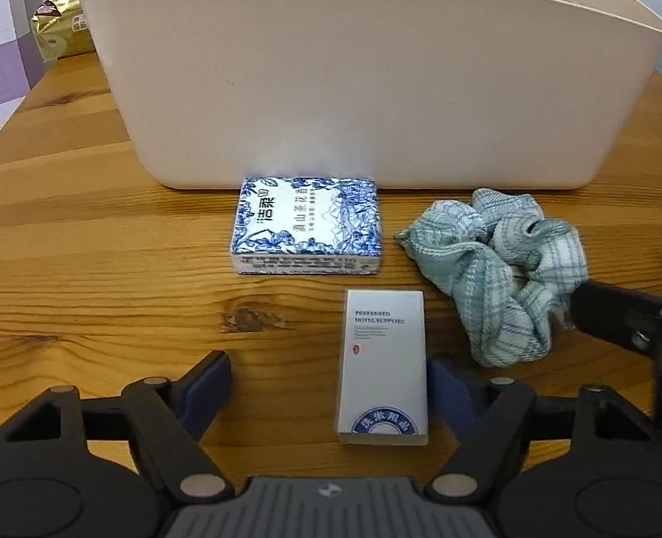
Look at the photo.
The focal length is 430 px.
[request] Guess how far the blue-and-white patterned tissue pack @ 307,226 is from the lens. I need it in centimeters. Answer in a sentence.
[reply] In camera coordinates, the blue-and-white patterned tissue pack @ 307,226 has a depth of 18.1 cm.
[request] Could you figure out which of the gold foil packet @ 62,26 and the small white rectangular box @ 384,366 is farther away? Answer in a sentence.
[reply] As for the gold foil packet @ 62,26 and the small white rectangular box @ 384,366, the farther away is the gold foil packet.
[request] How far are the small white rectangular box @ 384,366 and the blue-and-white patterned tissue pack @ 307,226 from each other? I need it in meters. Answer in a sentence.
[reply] The direct distance between the small white rectangular box @ 384,366 and the blue-and-white patterned tissue pack @ 307,226 works out to 0.067 m.
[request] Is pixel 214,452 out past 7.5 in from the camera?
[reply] no
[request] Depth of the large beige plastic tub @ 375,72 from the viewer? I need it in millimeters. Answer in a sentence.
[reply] Measured from the camera, the large beige plastic tub @ 375,72 is 156 mm away.
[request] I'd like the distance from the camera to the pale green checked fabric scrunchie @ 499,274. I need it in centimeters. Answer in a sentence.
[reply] The pale green checked fabric scrunchie @ 499,274 has a depth from the camera of 15.1 cm.
